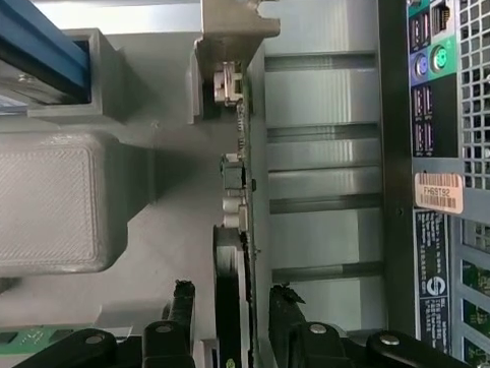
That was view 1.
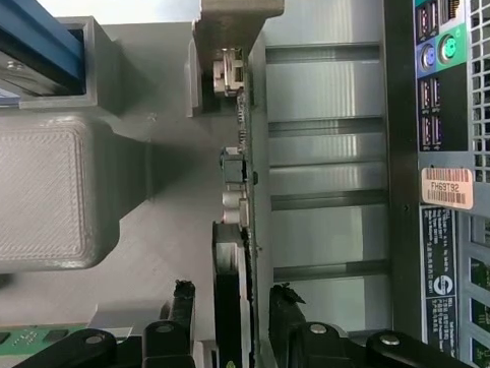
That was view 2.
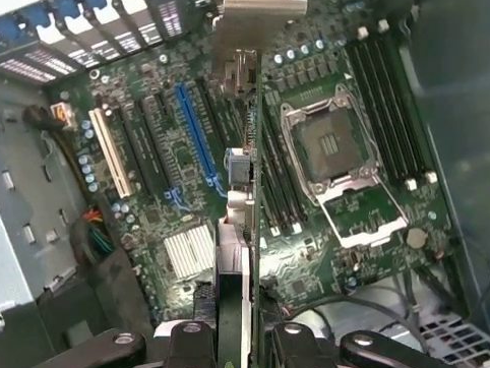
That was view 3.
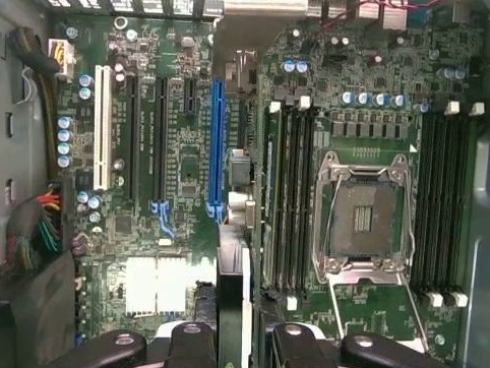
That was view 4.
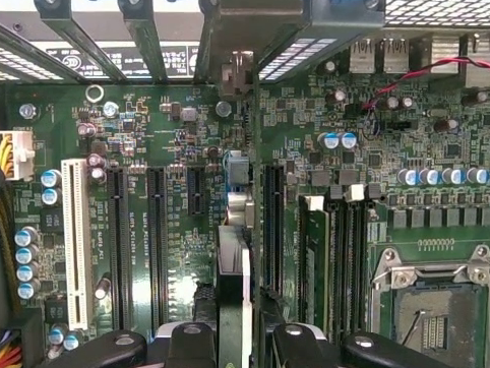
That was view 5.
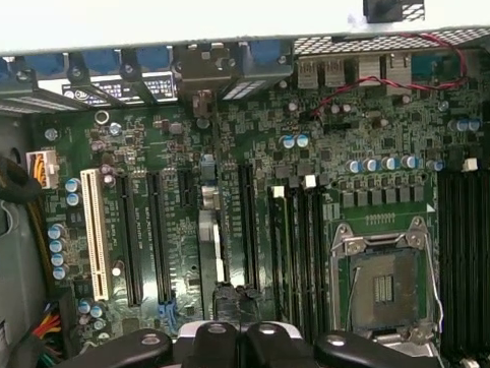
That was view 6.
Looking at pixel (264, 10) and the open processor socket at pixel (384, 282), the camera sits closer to pixel (264, 10).
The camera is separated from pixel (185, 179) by 0.27 m.
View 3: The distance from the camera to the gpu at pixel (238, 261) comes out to 0.14 m.
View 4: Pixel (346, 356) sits 0.10 m from the camera.
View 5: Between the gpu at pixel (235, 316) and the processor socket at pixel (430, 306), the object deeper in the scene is the processor socket.
